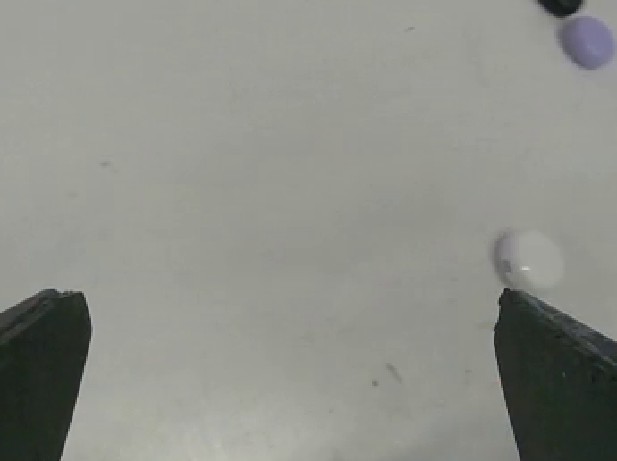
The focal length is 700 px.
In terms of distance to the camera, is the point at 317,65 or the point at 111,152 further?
the point at 317,65

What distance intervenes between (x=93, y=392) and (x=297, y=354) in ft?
0.39

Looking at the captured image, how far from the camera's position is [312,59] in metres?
0.50

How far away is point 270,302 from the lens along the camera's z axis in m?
0.42

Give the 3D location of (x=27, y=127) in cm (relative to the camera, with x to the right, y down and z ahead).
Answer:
(-16.1, -5.9, 39.5)

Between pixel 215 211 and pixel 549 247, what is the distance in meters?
0.25

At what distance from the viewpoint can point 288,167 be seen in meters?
0.46

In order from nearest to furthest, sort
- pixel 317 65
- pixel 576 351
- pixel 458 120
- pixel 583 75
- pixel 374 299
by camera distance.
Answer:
pixel 576 351 → pixel 374 299 → pixel 317 65 → pixel 458 120 → pixel 583 75

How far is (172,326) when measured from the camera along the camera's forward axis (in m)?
0.39

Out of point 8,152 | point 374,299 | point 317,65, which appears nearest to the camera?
point 8,152

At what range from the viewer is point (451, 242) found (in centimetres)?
49.7

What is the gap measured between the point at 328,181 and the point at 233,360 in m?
0.14

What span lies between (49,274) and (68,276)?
0.034 ft

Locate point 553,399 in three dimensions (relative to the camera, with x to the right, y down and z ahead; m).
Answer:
(0.040, 0.028, 0.116)

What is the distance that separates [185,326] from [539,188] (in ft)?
1.02

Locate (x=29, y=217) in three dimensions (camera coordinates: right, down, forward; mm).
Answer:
(-152, -7, 377)

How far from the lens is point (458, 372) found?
45.9 centimetres

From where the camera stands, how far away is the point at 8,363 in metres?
0.11

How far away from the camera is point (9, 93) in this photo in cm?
39.8

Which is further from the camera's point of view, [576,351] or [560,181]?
[560,181]

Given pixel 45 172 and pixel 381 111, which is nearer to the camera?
pixel 45 172

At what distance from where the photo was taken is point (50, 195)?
1.267 ft

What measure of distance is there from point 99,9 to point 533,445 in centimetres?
40.4
